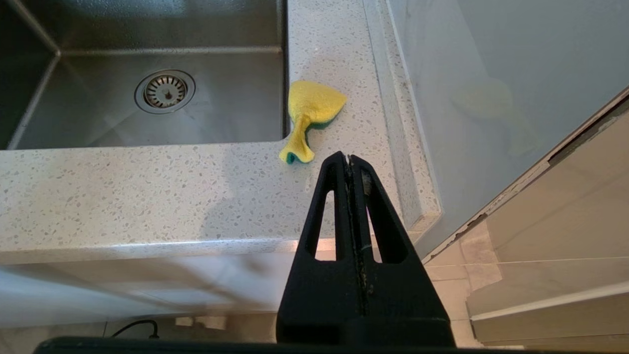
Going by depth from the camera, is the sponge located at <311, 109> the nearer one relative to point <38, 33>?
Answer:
Yes.
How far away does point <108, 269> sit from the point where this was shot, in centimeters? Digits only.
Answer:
29.2
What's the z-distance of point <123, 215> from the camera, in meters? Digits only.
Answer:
0.251
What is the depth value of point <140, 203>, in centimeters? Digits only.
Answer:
25.6
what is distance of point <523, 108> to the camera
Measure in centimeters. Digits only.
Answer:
14.9
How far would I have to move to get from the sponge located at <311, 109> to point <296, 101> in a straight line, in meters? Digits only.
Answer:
0.019
